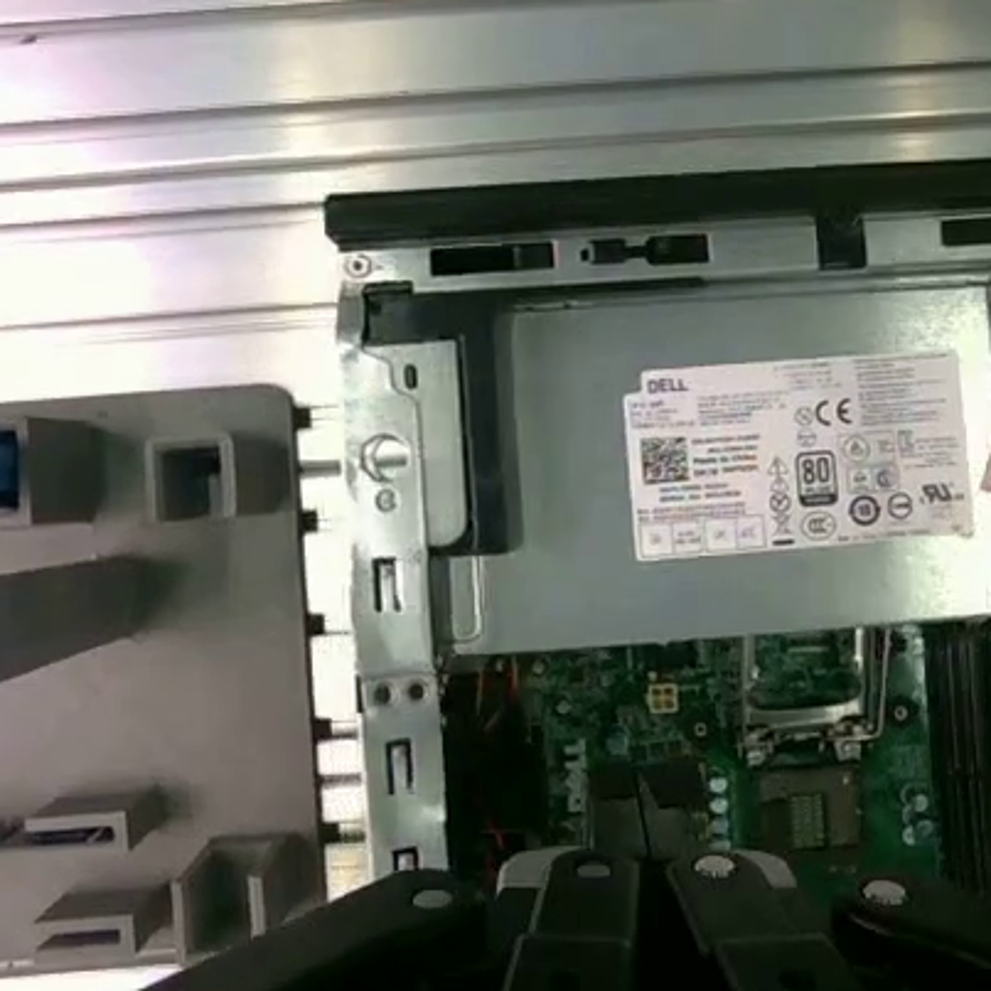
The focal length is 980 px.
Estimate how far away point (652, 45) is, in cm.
38.1
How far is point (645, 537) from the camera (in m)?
0.220
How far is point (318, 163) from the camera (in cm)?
37.8
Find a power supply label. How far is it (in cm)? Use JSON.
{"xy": [763, 456], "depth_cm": 22.1}
